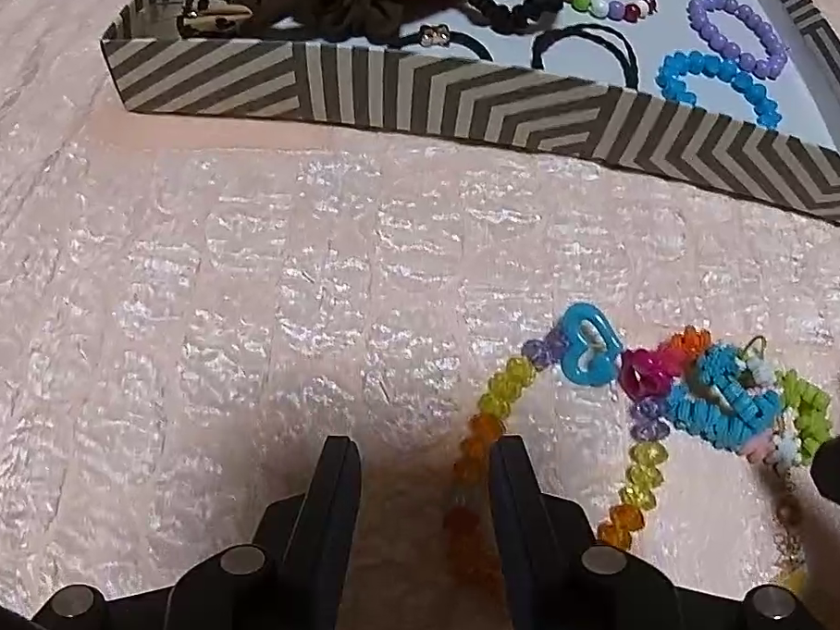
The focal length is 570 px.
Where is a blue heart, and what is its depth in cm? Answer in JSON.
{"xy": [588, 343], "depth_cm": 15.6}
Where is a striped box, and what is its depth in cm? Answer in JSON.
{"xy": [389, 93], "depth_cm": 17.9}
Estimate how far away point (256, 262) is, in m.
0.167
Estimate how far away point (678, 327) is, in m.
0.168
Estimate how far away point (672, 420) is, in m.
0.150
